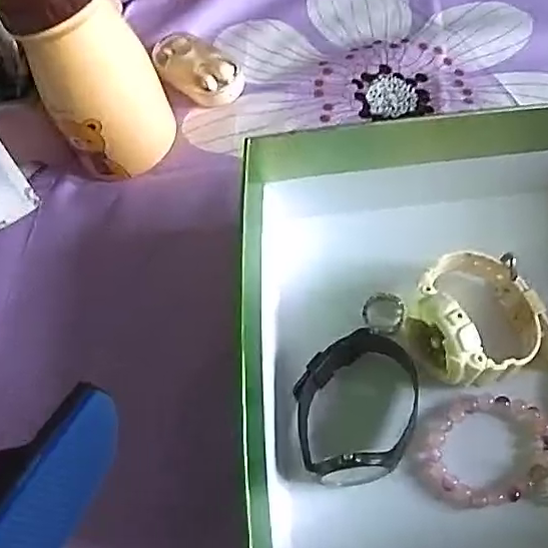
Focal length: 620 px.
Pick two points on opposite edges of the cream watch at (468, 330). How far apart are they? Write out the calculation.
Physical size: about 6.3 cm
Edge pixels: (420, 358), (536, 293)
Size in the image = sqrt((536 - 420)^2 + (358 - 293)^2) = 133 px
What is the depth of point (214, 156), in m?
0.370
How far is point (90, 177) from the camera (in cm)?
36.6
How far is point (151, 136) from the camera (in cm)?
35.7
